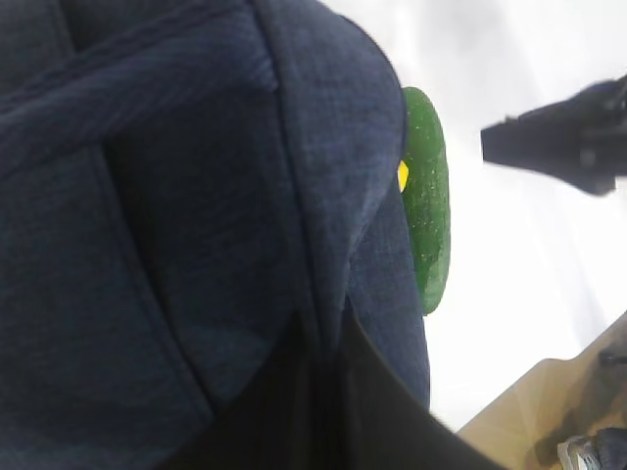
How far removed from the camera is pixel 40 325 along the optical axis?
0.112 metres

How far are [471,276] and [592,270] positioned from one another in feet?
0.596

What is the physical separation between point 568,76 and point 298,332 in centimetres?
53.8

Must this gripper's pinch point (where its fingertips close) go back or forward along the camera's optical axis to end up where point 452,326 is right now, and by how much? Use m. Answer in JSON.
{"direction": "forward", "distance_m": 0.305}

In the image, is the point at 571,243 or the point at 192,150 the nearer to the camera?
the point at 192,150

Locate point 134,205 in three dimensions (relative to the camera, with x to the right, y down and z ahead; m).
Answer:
(-0.041, -0.003, 0.110)

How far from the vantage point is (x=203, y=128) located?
106 mm

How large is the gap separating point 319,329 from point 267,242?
2.3 centimetres

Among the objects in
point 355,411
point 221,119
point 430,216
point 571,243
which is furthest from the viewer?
point 571,243

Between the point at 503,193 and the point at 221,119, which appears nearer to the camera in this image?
the point at 221,119

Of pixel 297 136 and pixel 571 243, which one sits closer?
pixel 297 136

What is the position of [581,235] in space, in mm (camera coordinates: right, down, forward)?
(288, 18, 522)

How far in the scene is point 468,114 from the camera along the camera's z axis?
0.449m

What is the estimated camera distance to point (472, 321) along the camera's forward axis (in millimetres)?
437

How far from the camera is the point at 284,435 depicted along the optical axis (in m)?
0.069

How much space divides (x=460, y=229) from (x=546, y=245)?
0.390ft

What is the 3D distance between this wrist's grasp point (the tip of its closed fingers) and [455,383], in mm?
343

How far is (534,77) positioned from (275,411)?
513 millimetres

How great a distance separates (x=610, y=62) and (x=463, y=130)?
26.3 cm

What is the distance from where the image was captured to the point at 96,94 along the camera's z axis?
0.100m

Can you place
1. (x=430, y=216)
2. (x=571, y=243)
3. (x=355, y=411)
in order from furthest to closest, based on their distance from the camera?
(x=571, y=243)
(x=430, y=216)
(x=355, y=411)

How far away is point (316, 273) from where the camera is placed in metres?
0.105

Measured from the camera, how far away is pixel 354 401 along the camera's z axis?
0.257ft

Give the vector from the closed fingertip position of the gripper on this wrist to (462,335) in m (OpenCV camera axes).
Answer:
(0.130, 0.068, 0.311)

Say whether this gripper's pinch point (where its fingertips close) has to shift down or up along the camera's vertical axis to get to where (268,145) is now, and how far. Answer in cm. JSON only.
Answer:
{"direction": "up", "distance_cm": 5.1}

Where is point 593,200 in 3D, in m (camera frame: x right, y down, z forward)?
(0.308, -0.021, 0.536)

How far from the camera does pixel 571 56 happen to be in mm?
530
